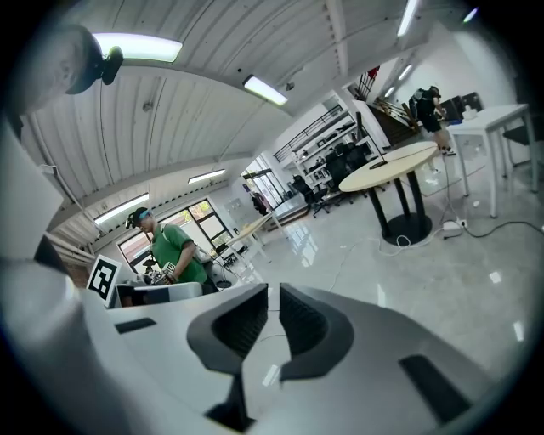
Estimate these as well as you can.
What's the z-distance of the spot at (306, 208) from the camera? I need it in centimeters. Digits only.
395.4
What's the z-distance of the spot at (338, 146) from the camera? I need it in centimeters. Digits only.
264.8
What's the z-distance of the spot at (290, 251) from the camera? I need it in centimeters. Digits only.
236.2
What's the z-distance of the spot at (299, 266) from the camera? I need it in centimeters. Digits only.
176.8
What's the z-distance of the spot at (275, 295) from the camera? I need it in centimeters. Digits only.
150.3
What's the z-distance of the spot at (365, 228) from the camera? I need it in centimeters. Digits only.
152.6
